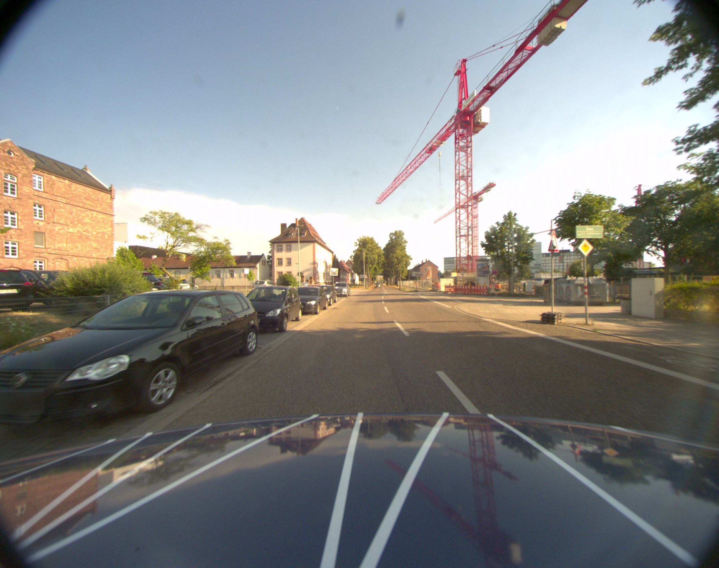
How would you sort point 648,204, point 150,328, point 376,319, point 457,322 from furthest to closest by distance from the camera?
point 648,204
point 376,319
point 457,322
point 150,328

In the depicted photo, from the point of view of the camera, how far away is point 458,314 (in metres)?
11.9

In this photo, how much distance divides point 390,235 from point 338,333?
69.6 m

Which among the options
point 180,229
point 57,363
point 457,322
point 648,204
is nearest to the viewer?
point 57,363

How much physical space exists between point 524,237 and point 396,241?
47.6 metres

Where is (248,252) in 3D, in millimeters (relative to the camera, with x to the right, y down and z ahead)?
(-28810, -8845, 64615)

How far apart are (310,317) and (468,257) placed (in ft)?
107

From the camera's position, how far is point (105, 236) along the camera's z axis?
4231 cm

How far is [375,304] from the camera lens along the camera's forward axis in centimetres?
1855

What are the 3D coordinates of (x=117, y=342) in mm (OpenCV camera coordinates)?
(-3189, 727, 3310)

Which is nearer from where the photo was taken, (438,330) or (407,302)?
(438,330)

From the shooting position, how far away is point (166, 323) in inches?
184

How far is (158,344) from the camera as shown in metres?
3.31

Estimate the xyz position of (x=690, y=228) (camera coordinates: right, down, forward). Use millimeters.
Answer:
(21758, -3810, 16681)

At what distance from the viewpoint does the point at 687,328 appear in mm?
7850

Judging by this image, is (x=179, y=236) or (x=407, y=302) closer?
(x=179, y=236)

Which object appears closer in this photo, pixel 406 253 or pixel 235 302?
pixel 235 302

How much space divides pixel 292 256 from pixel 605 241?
2192 inches

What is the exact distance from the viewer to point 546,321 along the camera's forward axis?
8566 mm

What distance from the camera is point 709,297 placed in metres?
8.02

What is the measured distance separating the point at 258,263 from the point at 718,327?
65.8m

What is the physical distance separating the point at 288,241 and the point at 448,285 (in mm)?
41762

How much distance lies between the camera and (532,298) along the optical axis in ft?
76.5
